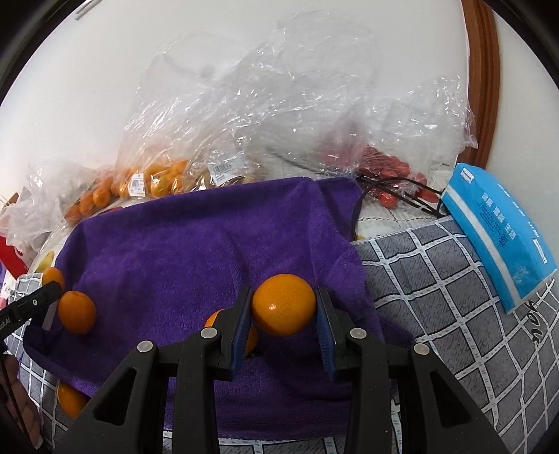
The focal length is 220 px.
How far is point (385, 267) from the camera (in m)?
0.169
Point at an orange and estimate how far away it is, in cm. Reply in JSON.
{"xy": [284, 301], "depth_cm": 9.8}
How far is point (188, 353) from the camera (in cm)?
6.2
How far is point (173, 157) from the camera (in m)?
0.279
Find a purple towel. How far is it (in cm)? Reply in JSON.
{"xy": [158, 265], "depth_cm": 18.5}
